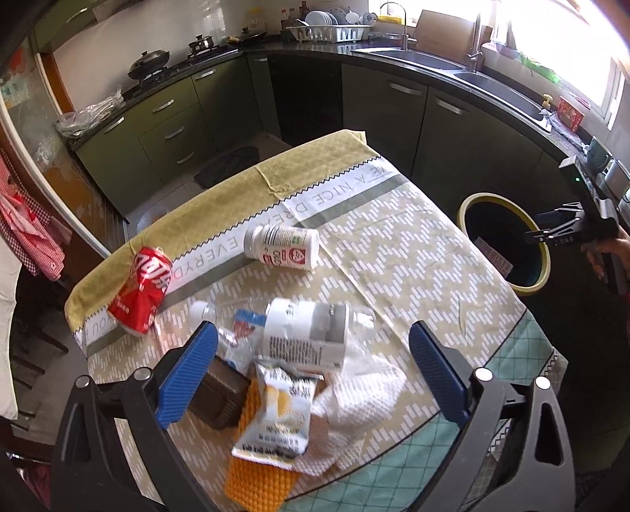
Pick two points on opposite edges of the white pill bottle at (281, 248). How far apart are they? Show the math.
Physical span ≈ 4.5 cm
Endpoints: (279, 266), (284, 226)
Span in pixels = √((284 - 279)² + (266 - 226)²) = 40 px
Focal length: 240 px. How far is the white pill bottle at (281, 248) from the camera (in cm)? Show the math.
Depth = focal length · physical span / span in pixels = 240 · 4.5 / 40 = 27.0 cm
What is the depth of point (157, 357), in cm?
23.6
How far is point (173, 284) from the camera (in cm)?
28.9
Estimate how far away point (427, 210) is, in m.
0.322
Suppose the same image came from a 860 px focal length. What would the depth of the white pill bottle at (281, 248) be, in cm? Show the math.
Depth = focal length · physical span / span in pixels = 860 · 4.5 / 40 = 96.8 cm
